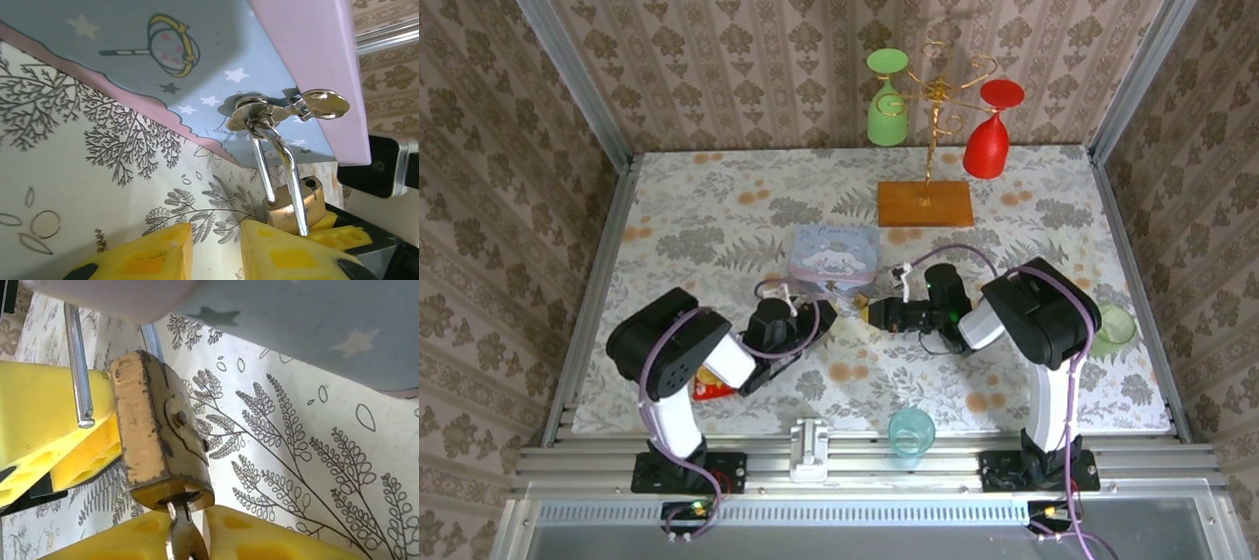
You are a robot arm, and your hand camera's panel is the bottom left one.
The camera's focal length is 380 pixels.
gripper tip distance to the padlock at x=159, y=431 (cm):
4
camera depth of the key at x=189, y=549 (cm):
7
